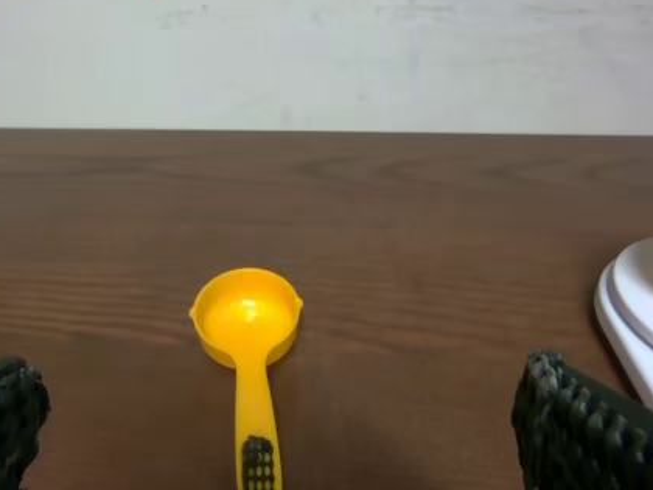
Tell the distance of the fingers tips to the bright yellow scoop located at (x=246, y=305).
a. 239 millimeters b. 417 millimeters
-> a.
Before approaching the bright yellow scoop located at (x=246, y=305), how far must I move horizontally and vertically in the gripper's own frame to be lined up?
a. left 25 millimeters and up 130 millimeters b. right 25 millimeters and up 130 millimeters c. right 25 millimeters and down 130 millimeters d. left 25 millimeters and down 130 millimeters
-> d.
